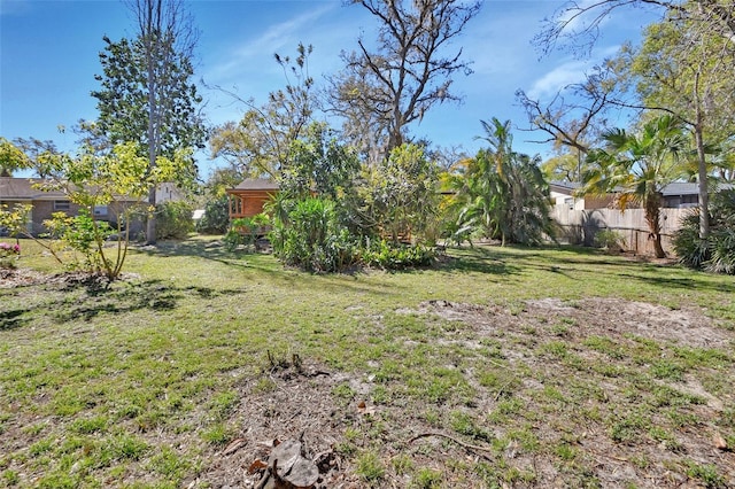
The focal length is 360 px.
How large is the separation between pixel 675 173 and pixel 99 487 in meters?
13.2

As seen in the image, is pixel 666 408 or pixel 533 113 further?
pixel 533 113

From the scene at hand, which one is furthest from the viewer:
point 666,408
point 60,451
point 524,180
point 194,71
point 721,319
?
point 194,71

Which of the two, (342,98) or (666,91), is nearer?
(666,91)

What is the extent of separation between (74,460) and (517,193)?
14.6 metres

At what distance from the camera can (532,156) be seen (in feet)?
48.6

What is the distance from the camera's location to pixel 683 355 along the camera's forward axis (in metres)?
3.58

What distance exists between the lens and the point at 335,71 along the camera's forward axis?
19891mm

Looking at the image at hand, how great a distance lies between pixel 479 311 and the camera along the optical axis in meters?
5.15

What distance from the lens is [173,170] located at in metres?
7.09

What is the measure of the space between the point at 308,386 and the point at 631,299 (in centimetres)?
556

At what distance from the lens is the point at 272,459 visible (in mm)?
1961

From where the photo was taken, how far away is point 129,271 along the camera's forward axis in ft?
27.4

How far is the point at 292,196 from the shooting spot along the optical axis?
10.2 m

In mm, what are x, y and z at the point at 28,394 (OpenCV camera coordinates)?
(-2654, 1172, 2795)

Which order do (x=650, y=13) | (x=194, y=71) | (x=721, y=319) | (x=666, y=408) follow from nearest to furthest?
(x=666, y=408), (x=721, y=319), (x=650, y=13), (x=194, y=71)

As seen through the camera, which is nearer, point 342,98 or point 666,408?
point 666,408

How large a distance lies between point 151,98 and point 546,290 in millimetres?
17940

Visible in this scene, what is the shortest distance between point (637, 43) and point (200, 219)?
77.6 ft

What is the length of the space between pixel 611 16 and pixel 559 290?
196 inches

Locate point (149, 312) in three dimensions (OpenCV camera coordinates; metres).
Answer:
(-3.07, 0.96, 5.04)

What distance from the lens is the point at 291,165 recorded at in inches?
433

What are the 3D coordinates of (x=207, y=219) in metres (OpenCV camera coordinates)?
(-10.42, -1.61, 23.25)
